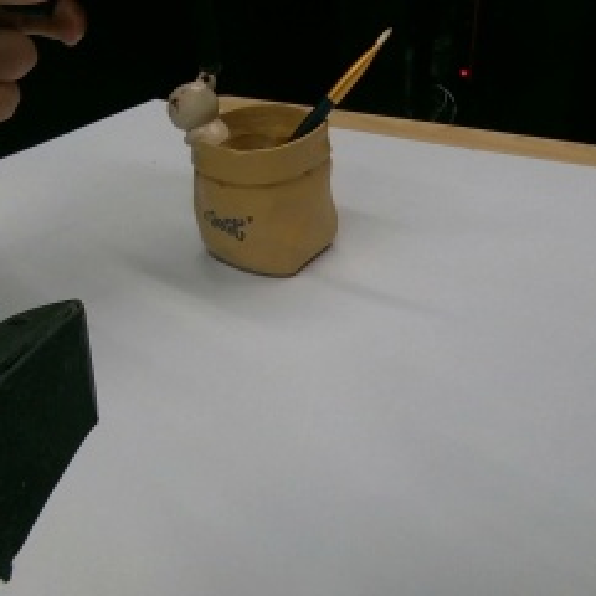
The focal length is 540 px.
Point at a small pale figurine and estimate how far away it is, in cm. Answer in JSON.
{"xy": [194, 98], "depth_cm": 27.4}
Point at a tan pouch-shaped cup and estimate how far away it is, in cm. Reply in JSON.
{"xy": [266, 217], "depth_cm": 28.5}
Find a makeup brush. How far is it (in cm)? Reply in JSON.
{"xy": [351, 78], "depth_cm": 27.1}
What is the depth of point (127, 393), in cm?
24.5
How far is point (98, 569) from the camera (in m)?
0.18
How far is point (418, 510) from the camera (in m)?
0.18
